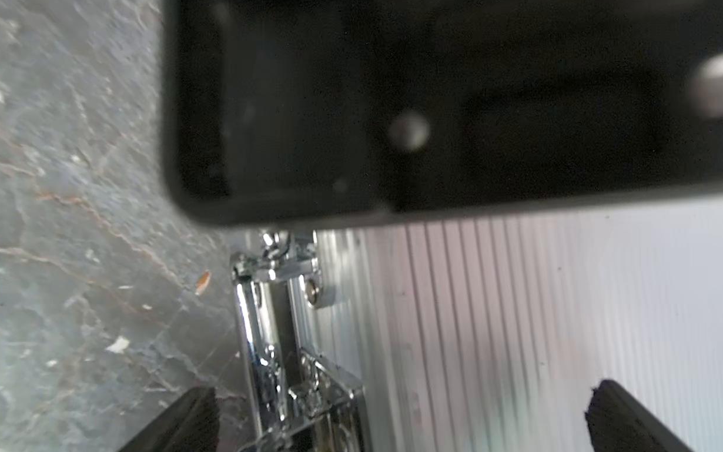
which is deeper point (692, 351) or point (495, 287)
a) point (495, 287)
b) point (692, 351)
b
I'd like the distance from the camera to point (461, 397).
a) 8.0 inches
b) 3.9 inches
b
Estimate the distance from the camera to point (645, 357).
a) 2.8 inches
b) 5.3 inches
b
So how far away from us is point (6, 29) in this picture?
a) 4.2 inches
b) 7.7 inches
a
How far does point (116, 44) lie from the point of view of this shot?
a) 13.2 inches
b) 6.5 inches
c) 9.3 inches
d) 4.6 inches
d
